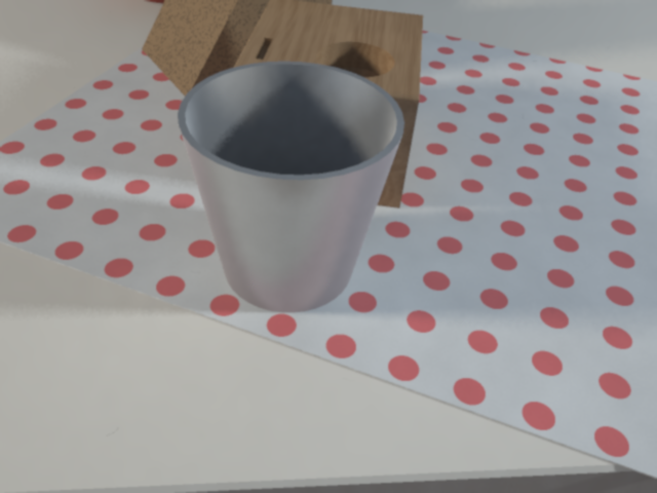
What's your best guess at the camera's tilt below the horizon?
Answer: 42°
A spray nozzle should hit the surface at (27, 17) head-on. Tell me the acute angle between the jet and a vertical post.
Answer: 0°
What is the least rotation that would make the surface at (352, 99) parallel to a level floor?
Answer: 80°
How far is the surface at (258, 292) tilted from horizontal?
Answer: 81°
